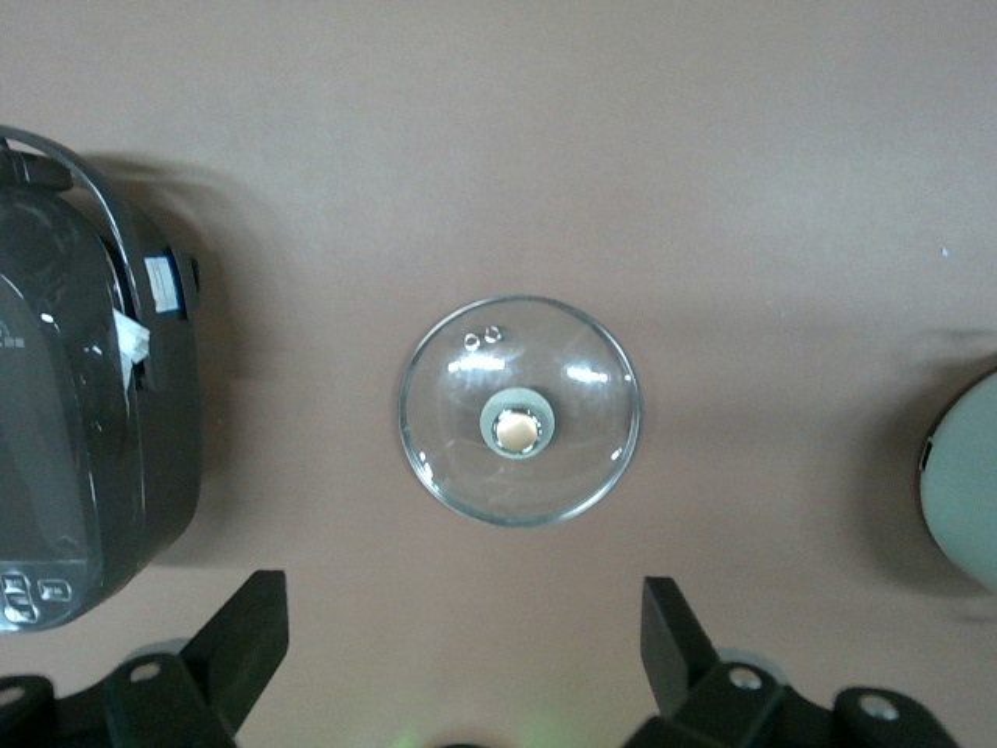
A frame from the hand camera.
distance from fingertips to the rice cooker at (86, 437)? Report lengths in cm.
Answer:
Approximately 38.7cm
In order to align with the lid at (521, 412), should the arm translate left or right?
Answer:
Right
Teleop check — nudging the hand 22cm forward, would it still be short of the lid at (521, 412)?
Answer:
Yep
